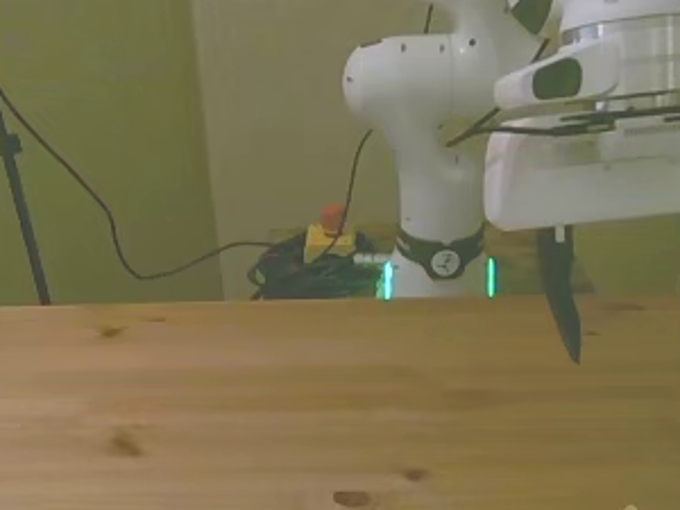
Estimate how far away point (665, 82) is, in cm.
55.7
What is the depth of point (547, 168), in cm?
59.2
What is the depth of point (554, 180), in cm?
59.4
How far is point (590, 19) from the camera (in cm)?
56.1
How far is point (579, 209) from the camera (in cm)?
59.9
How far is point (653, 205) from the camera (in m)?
0.600
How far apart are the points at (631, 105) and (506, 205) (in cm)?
9.9
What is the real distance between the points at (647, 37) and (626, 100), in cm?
3.9
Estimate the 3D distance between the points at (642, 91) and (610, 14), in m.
0.051
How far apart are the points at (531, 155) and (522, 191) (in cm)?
2.4
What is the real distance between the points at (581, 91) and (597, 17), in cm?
4.6
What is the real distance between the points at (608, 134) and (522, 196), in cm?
6.8
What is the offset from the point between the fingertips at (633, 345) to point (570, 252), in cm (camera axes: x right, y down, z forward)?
-5.4, -6.3, -2.9
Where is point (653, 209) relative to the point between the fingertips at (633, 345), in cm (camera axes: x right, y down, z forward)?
-0.1, -9.1, -4.1
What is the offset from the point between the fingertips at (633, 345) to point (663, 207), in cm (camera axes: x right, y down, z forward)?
0.5, -9.2, -4.1
